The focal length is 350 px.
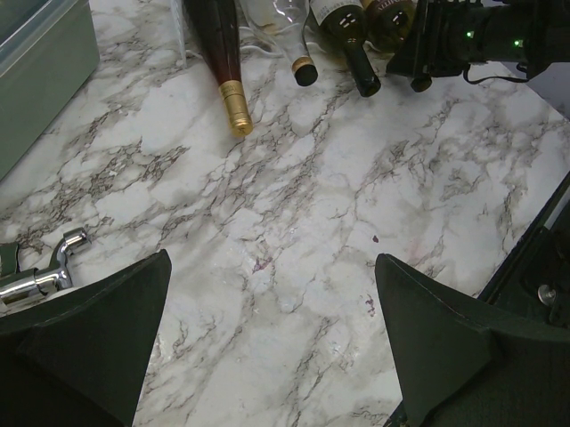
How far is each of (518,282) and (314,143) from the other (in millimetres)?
324

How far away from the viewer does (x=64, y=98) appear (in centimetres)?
40.1

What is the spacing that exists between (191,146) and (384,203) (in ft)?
0.841

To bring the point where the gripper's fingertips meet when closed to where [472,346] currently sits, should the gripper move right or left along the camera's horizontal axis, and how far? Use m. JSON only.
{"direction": "right", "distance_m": 0.046}

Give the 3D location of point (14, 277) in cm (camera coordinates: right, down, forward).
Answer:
(-24.9, 5.5, 31.4)

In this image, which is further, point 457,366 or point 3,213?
point 3,213

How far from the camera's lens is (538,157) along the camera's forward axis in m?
0.554

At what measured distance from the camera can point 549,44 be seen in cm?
33.5

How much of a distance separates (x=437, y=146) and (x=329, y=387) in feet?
1.212

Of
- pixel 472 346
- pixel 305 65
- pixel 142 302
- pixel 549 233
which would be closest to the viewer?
pixel 472 346

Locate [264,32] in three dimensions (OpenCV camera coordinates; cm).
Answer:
(-3.5, -27.4, 51.2)

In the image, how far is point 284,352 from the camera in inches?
14.27

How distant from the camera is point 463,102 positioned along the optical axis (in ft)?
1.853

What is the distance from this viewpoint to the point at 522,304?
440mm

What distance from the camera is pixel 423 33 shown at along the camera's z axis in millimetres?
435

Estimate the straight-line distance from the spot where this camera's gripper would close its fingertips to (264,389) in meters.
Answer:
0.249

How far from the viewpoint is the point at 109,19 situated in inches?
18.86

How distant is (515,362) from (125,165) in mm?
422

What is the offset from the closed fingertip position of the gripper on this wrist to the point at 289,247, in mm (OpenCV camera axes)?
(8, 16, 258)

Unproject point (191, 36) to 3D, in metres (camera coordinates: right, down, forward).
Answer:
(-0.127, -0.242, 0.459)

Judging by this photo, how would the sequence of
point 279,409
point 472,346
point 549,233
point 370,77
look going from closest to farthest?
point 472,346
point 279,409
point 370,77
point 549,233

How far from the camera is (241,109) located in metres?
0.413

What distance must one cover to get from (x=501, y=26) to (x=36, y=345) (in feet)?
1.521

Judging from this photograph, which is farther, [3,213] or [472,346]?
[3,213]

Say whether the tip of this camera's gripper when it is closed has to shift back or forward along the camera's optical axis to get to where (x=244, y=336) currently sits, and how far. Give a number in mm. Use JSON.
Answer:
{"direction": "forward", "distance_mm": 211}

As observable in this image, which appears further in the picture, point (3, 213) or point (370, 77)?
point (370, 77)

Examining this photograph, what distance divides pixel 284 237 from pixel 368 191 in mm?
133
